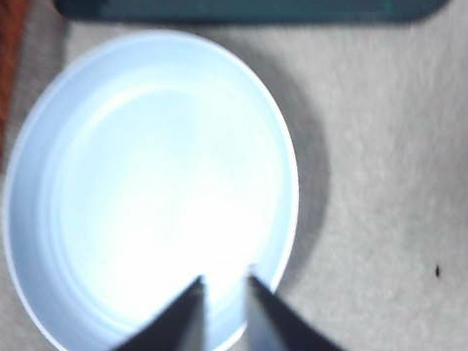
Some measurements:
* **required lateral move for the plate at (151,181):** left
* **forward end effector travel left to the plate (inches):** 6
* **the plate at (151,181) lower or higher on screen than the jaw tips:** higher
